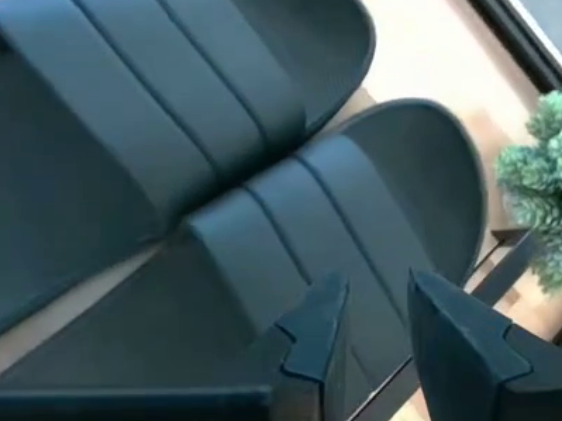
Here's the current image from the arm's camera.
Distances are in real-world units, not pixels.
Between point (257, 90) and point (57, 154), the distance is 8 centimetres.
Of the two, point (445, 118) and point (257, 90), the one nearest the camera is point (257, 90).
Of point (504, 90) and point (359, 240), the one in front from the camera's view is point (359, 240).
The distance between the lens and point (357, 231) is 16 centimetres.
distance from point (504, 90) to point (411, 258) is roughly 30 centimetres
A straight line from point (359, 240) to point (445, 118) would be 8 centimetres long.
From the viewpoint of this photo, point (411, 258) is 17 centimetres away.
